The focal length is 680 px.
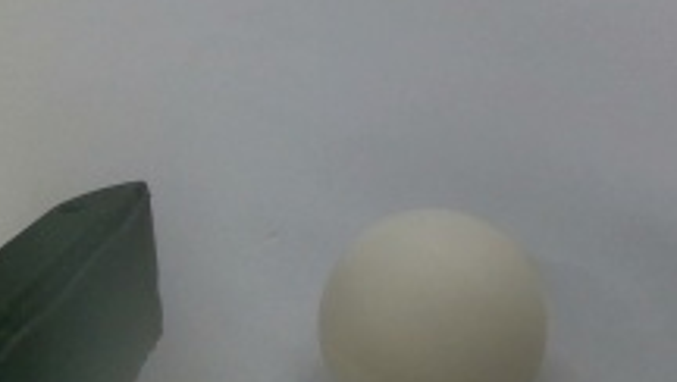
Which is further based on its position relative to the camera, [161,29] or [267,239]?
[161,29]

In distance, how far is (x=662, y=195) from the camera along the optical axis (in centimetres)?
16.1

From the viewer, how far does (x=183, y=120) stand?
194 mm

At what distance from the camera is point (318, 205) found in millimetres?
170

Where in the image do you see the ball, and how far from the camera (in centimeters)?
(437,324), 10.7 centimeters

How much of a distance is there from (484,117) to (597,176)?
0.114ft

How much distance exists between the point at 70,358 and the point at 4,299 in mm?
11

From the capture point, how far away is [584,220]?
0.159 m

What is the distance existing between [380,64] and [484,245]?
10.2 cm

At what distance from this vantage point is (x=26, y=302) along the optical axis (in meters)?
0.069

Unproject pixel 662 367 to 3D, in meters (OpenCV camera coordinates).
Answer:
(0.066, 0.036, 0.133)

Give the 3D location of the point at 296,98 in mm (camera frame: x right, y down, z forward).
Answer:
(-12, -27, 196)

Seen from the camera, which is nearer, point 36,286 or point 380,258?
point 36,286

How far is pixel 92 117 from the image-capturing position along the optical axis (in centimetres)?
19.8

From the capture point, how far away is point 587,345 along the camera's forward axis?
0.452 feet

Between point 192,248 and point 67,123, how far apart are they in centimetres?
6.2

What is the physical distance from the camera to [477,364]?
10.7 centimetres

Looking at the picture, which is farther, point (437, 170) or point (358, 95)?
point (358, 95)
